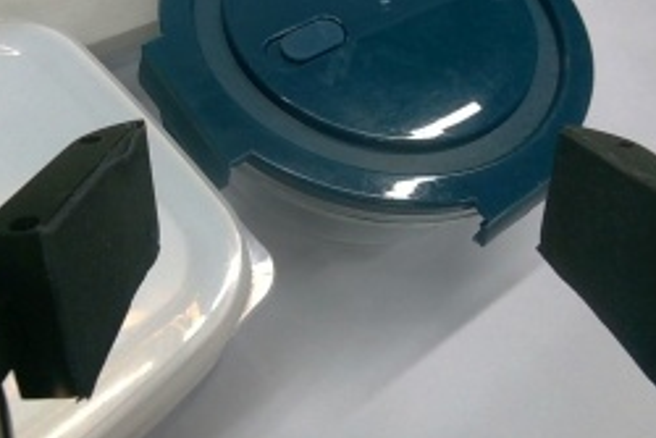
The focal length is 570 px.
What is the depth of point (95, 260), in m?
0.08
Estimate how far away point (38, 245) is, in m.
0.07
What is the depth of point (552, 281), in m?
0.22
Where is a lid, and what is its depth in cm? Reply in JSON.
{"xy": [368, 59], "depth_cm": 17.5}
